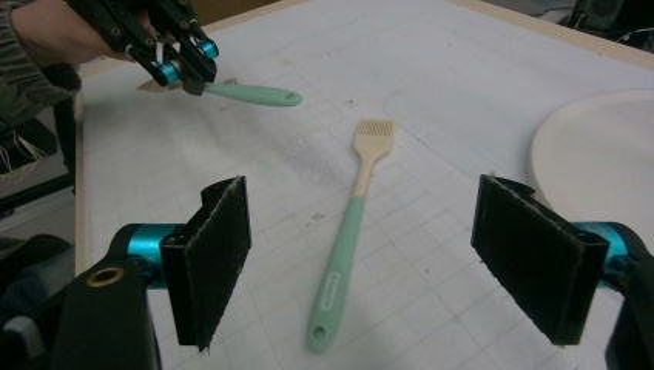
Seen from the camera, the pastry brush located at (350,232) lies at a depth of 22.6 cm.
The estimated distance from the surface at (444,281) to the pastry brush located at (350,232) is 6.6 cm.
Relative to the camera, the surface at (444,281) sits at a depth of 19.9 cm.
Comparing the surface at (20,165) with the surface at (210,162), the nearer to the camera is the surface at (210,162).
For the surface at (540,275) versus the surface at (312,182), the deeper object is the surface at (312,182).
